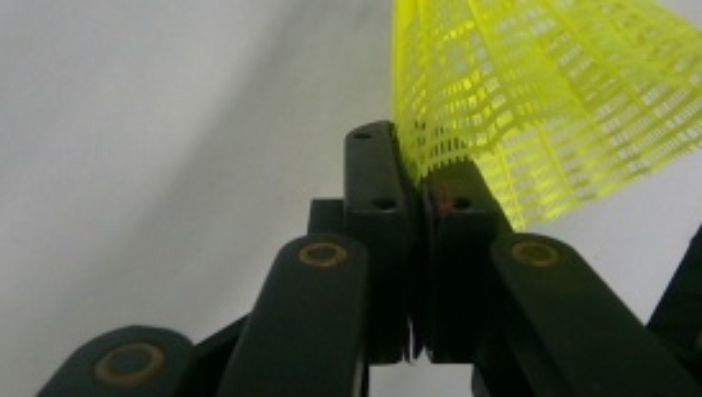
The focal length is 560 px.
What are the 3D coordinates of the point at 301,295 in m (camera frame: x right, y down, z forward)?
(-0.006, 0.012, 0.071)

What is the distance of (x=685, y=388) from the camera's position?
54mm

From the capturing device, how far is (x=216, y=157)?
139mm

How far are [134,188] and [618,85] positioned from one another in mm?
107

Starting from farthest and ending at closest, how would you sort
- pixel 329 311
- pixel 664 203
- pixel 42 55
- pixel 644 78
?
pixel 664 203 → pixel 42 55 → pixel 644 78 → pixel 329 311

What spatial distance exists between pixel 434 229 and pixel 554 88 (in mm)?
36

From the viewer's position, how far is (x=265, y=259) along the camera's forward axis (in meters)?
0.143

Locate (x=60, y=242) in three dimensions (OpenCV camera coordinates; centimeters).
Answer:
(-6.7, 1.0, 13.1)

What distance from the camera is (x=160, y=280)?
0.449 ft

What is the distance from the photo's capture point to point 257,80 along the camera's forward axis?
0.462ft

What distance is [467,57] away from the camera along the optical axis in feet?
0.322

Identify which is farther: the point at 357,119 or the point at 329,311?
the point at 357,119

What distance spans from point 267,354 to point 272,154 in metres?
0.087

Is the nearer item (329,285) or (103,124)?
(329,285)

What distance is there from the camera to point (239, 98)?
140mm

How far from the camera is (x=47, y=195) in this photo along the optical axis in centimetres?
13.0

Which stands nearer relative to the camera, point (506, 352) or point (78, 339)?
point (506, 352)

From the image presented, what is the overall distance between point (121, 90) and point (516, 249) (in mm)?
100

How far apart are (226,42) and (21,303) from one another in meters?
0.078

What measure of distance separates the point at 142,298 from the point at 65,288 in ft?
0.056

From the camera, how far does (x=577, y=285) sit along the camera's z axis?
2.83 inches

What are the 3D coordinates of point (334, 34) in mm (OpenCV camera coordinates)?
(-4, -43, 145)

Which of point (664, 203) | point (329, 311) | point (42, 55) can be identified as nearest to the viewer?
point (329, 311)
